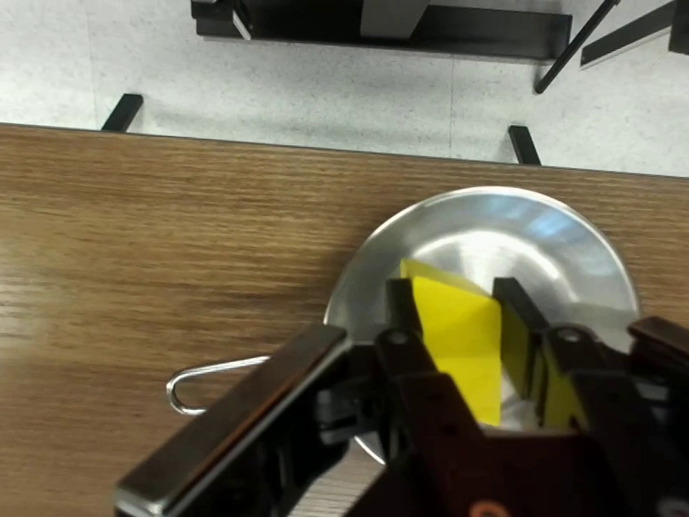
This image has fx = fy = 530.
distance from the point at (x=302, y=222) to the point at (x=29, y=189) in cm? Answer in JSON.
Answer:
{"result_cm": 12}
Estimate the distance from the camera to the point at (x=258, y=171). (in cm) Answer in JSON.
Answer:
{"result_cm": 23}
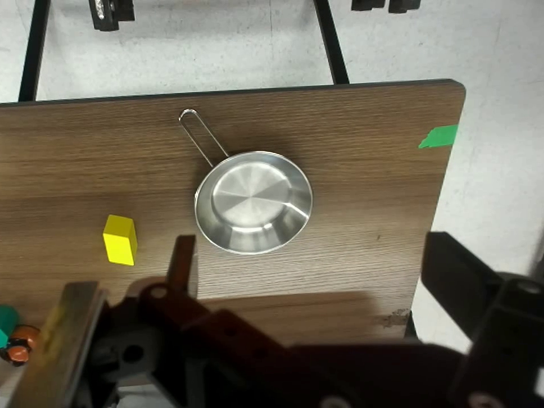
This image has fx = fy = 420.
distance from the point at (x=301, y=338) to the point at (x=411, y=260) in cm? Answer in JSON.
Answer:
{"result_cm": 19}
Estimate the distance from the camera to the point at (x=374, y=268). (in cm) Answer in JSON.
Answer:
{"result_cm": 57}
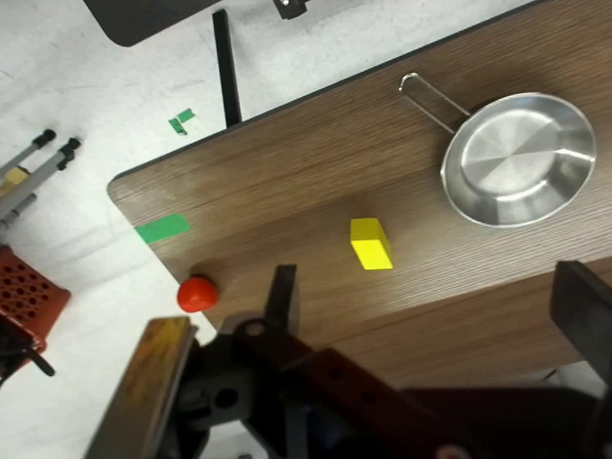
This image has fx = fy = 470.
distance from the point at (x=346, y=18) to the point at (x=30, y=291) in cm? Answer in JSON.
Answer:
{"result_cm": 120}
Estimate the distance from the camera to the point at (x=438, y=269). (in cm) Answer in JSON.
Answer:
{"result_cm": 51}
